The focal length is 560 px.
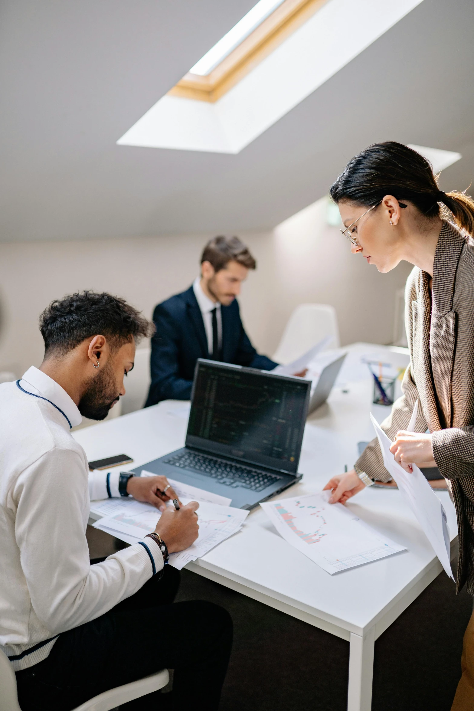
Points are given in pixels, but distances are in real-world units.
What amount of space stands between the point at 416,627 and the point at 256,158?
245 cm

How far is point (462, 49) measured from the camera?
2.48 meters

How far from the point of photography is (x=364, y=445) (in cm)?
189

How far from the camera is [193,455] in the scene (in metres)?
1.79

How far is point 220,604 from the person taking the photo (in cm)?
213

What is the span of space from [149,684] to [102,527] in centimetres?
37

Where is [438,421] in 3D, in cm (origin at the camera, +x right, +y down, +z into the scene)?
(45, 15, 126)

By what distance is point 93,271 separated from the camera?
132 inches

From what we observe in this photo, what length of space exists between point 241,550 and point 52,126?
6.15 feet

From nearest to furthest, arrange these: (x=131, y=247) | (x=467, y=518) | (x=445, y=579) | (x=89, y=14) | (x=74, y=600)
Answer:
(x=74, y=600) < (x=467, y=518) < (x=89, y=14) < (x=445, y=579) < (x=131, y=247)

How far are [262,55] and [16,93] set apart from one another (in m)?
1.36

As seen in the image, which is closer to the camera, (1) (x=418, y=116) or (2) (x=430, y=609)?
(2) (x=430, y=609)

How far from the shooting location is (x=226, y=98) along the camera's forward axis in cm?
304

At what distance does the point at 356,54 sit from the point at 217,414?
1.79 m

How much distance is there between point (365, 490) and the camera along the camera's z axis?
158cm

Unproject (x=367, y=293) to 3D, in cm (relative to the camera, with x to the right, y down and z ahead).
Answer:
(107, -51, 461)

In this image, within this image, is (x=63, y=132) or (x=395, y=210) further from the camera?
(x=63, y=132)

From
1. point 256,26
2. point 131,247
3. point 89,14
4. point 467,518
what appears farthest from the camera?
point 131,247

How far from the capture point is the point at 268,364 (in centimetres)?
295

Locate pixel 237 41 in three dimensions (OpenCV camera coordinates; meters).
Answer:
(0.00, -1.56, 2.78)

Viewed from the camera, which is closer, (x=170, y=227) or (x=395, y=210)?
(x=395, y=210)

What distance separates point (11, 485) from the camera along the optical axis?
1015 mm

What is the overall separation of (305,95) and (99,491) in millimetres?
2128
